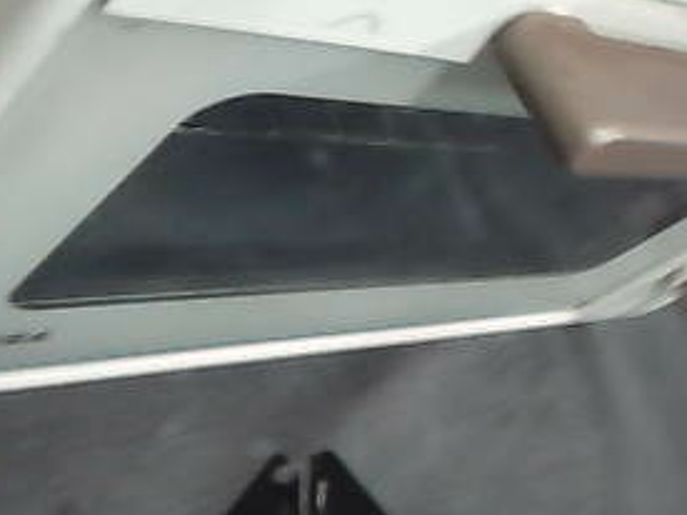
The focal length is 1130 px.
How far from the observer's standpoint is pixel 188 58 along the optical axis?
165mm

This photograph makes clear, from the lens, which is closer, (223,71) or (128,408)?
(223,71)

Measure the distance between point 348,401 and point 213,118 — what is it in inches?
8.65

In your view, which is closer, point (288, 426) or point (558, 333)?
point (288, 426)

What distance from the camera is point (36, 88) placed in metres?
0.159

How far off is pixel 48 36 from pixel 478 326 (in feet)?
0.950

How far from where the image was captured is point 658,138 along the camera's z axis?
0.623 ft

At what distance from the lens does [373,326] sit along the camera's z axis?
0.365 metres

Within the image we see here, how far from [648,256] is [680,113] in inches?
8.28

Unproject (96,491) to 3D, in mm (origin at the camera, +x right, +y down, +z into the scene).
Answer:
(-68, 65, 314)

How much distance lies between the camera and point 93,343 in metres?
0.279

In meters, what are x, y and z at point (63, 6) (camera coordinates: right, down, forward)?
(-0.035, -0.032, 0.141)

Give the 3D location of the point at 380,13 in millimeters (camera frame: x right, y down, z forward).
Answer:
(6, -37, 170)

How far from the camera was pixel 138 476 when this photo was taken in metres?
0.325

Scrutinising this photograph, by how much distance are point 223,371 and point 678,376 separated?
10.19 inches

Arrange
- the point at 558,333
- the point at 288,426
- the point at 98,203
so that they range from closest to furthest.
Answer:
the point at 98,203 < the point at 288,426 < the point at 558,333

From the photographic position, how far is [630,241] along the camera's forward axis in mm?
382

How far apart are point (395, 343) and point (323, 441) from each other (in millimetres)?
45

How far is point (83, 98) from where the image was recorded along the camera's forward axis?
0.542ft

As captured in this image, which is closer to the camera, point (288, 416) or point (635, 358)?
point (288, 416)

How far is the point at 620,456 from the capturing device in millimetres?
475

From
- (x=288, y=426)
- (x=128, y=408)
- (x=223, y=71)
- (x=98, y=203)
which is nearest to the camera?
(x=223, y=71)
